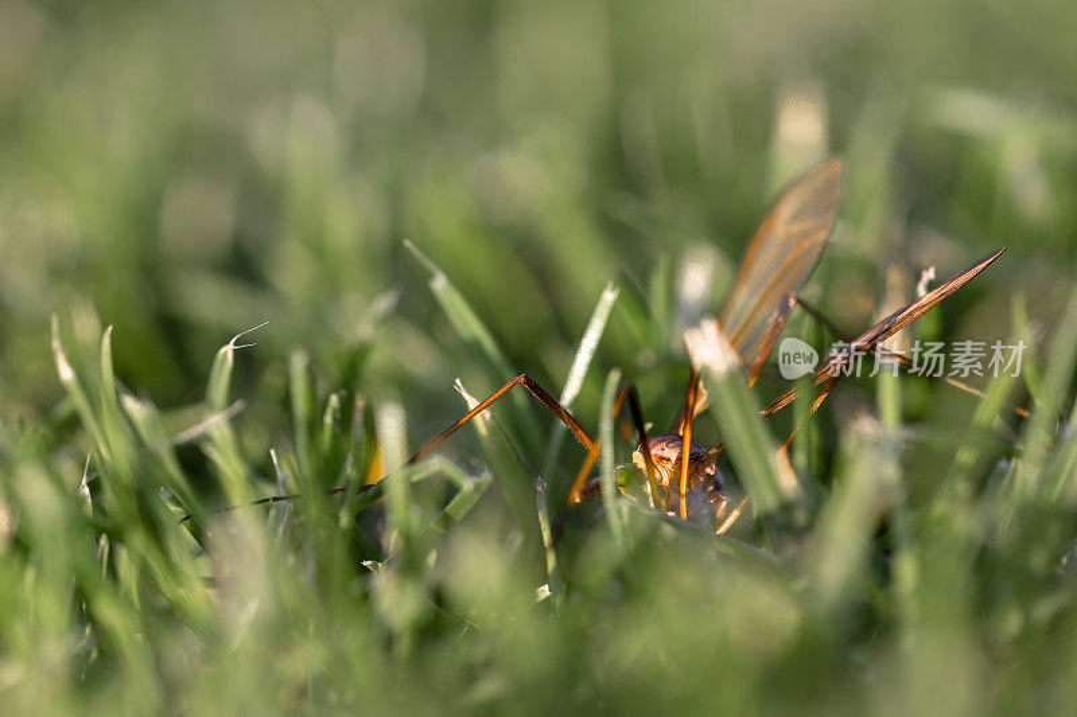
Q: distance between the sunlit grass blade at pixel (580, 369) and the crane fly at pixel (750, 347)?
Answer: 0.9 centimeters.
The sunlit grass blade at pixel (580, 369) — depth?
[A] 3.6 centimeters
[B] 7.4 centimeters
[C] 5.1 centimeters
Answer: B
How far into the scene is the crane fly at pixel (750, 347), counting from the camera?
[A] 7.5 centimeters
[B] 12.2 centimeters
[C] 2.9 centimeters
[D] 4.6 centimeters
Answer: A
